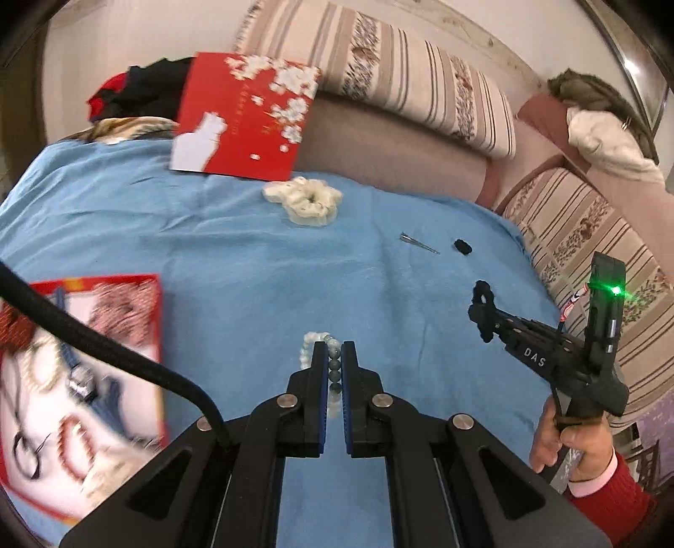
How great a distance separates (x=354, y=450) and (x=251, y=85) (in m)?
0.494

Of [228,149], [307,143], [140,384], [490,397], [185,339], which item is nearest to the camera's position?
[140,384]

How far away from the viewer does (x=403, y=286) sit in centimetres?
37.9

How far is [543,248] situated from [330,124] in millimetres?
658

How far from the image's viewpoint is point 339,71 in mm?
374

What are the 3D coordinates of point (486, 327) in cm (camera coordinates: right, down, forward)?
(13.2, 3.9, 19.6)

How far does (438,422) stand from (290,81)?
492 mm

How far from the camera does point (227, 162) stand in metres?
0.402

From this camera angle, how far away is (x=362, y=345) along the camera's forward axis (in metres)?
0.300

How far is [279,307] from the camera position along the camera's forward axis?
29.3 cm

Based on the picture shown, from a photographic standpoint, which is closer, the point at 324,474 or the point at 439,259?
the point at 324,474

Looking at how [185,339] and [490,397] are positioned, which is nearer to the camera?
[185,339]

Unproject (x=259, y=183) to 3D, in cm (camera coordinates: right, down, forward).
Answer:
(-13.7, -18.0, 43.1)

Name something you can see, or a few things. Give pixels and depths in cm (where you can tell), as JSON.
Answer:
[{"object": "red box", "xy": [127, 304], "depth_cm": 19.7}, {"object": "pale bead bracelet", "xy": [334, 368]}]

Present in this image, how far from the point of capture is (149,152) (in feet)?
1.234

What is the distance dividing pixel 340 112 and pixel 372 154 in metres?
0.123

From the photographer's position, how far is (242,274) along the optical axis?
0.302m

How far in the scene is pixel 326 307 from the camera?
314mm
